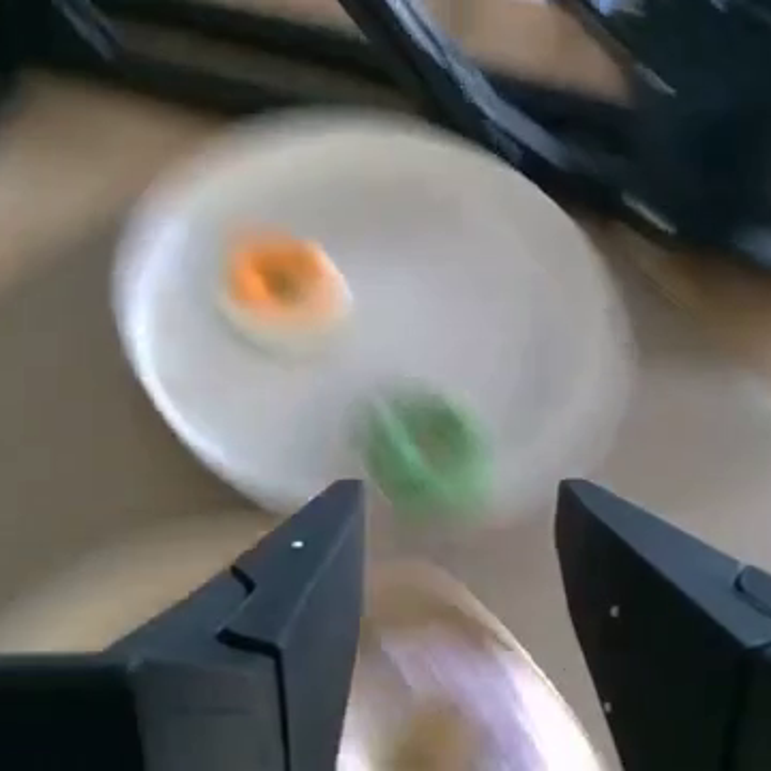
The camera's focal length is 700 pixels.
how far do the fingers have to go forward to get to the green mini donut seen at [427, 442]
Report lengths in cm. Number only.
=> 13.2
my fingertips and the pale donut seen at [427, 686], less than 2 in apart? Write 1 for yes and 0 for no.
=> 0
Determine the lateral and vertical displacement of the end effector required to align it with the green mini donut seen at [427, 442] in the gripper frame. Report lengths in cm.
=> left: 0.3 and down: 5.0
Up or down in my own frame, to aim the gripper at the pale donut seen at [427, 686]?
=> down
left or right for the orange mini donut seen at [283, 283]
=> left
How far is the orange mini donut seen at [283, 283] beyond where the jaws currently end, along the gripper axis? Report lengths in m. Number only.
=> 0.182
